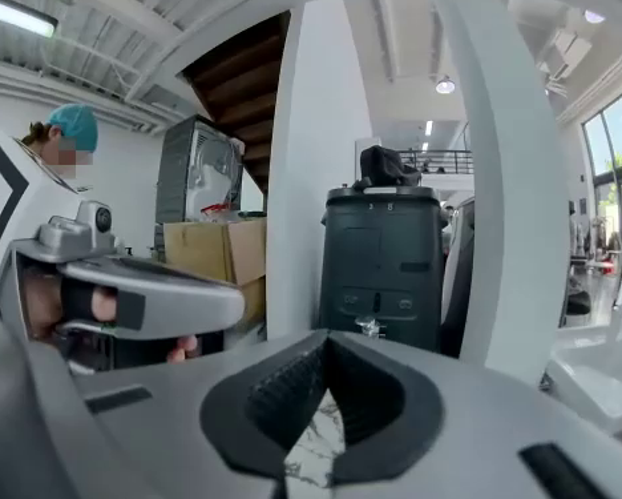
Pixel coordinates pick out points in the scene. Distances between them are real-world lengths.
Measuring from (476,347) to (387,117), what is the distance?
5.751 metres

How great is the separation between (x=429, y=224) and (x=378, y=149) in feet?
1.302

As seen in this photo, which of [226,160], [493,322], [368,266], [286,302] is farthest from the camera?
[226,160]

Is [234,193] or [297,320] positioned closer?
[297,320]

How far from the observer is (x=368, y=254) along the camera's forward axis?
80.6cm

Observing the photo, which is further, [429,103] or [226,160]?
[429,103]

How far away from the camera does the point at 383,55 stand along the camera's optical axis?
128.89 inches

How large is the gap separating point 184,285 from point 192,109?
3.011 meters

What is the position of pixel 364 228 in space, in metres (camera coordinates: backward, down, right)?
(-0.807, -0.088, 0.222)

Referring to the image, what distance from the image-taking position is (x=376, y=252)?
792mm

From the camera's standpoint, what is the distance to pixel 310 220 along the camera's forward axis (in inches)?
43.58

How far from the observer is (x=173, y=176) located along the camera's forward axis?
1338mm

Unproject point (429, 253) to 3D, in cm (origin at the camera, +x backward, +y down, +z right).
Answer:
(-72.0, 2.2, 47.4)

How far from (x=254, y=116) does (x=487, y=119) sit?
2135 millimetres

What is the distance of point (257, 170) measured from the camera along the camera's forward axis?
2.523 m

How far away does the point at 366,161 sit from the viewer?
0.827m

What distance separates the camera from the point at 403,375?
63 millimetres

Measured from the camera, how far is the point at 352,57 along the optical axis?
183.3 cm

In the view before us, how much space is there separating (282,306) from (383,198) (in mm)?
657

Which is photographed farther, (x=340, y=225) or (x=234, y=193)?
(x=234, y=193)

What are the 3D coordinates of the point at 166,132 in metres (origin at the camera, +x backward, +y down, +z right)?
(-1.394, -0.975, -1.276)

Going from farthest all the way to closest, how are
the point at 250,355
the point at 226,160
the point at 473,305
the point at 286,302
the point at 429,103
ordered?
the point at 429,103, the point at 226,160, the point at 286,302, the point at 473,305, the point at 250,355

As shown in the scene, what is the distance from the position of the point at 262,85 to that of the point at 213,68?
521 millimetres
